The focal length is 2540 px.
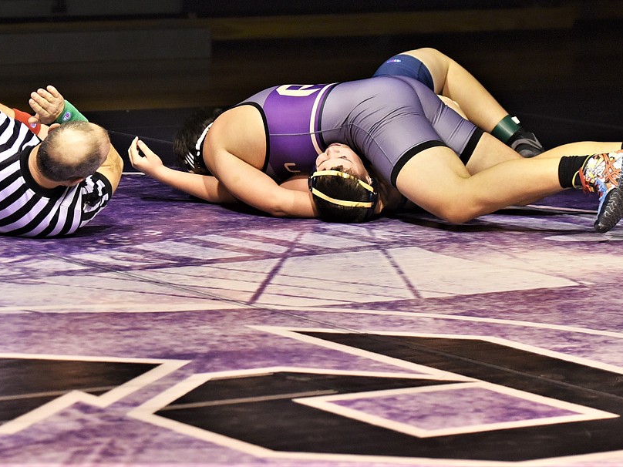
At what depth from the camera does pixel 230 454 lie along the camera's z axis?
431 cm

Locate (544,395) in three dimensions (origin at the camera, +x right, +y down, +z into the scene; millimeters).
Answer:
(452, 314, 4923)

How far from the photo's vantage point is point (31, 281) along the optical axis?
6719 mm

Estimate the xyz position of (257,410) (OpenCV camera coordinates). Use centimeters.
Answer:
(-10, 33, 473)

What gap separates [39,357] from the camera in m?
5.36

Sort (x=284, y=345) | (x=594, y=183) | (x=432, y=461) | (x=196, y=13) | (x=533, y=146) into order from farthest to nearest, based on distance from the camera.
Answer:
(x=196, y=13) → (x=533, y=146) → (x=594, y=183) → (x=284, y=345) → (x=432, y=461)

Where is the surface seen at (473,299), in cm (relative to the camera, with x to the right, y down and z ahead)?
(41, 17, 642)

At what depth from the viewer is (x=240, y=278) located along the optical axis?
6877 mm

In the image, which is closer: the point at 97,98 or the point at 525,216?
the point at 525,216

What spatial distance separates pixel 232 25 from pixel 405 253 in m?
18.1

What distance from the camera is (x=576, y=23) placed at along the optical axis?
28.8 m

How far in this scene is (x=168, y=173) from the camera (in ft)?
29.5

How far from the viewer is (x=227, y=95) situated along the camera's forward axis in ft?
54.8

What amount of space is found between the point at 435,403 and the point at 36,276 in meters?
2.24

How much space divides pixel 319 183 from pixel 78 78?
434 inches

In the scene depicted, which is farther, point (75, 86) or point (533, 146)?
point (75, 86)

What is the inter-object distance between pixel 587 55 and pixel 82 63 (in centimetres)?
438

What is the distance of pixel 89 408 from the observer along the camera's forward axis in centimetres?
474

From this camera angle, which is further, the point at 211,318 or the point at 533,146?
the point at 533,146

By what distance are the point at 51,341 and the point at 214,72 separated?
47.7ft

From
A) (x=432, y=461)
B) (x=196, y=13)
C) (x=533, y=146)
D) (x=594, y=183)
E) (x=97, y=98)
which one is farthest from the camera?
(x=196, y=13)

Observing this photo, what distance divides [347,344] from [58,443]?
133 centimetres

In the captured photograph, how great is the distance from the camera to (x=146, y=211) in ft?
29.3
